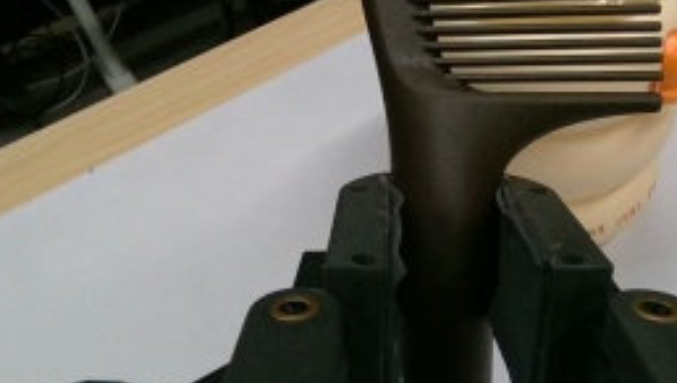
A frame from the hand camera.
Which is farther from the spot the photo was taken from, the spot at pixel (22, 255) or the spot at pixel (87, 43)?
The spot at pixel (87, 43).
What is the Euclidean distance between the spot at pixel (578, 48) and the spot at pixel (87, 43)? Roughly is fine.
192 centimeters.
Compare the depth of the spot at pixel (578, 48) and the spot at pixel (171, 38); which is closer to the camera?
The spot at pixel (578, 48).
What's the distance from my viewpoint to the spot at pixel (457, 9)? Roughly is fine.
10 centimeters.
Depth of the spot at pixel (557, 85) from the viewer? Roughly is fine.
10 centimeters.
The spot at pixel (171, 38) and the spot at pixel (557, 85): distance? Roughly is fine.
188 centimeters.
